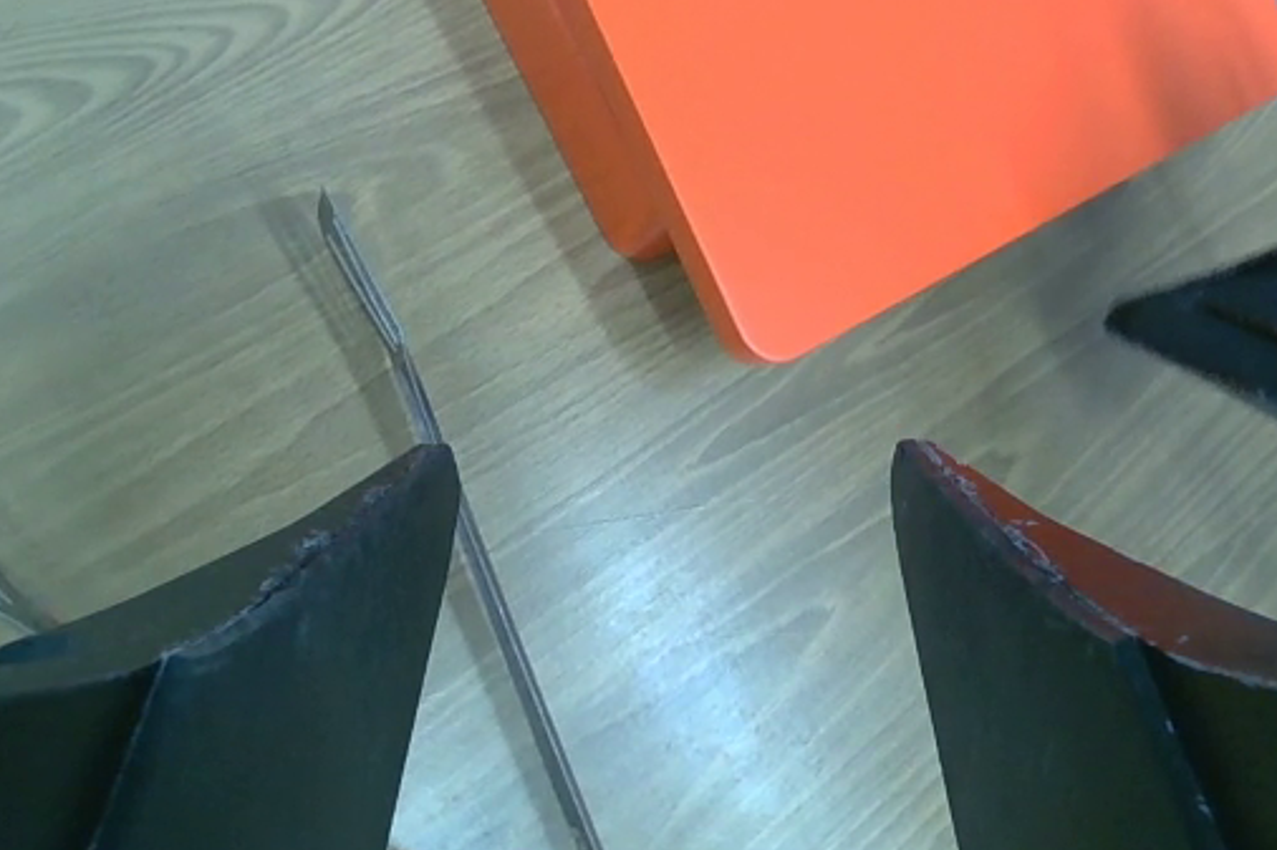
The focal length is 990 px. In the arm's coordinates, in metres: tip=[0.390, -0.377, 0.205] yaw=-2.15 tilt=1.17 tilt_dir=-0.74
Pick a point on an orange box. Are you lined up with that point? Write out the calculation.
Orange box: pixel (844, 8)
Going straight down, the gripper lands at: (465, 547)
Offset right in the picture ≈ 0.107 m
Offset up in the picture ≈ 0.179 m
Picture right, in the arm's axes = (cos(yaw), sin(yaw)) = (cos(-2.15), sin(-2.15)) = (-0.547, -0.837)
Picture up, in the arm's axes = (-sin(yaw), cos(yaw)) = (0.837, -0.547)
Move = offset right * picture right + offset up * picture up = 0.107 * (-0.547, -0.837) + 0.179 * (0.837, -0.547) = (0.091, -0.187) m
Goal = tip + move = (0.390, -0.377) + (0.091, -0.187) = (0.481, -0.564) m
Length of the move = sqrt(0.091^2 + (-0.187)^2) = 0.208 m
Lined up (within 0.02 m)? 0.208 >= 0.02, so no
